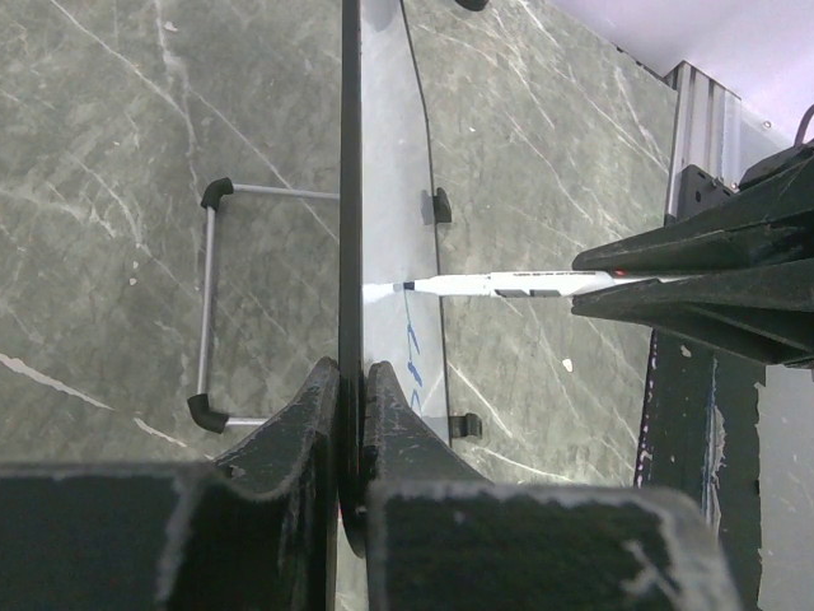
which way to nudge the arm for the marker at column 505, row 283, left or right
right
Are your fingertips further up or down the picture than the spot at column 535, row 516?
up
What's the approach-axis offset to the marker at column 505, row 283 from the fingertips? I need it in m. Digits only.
0.059
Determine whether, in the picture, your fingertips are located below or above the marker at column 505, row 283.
below
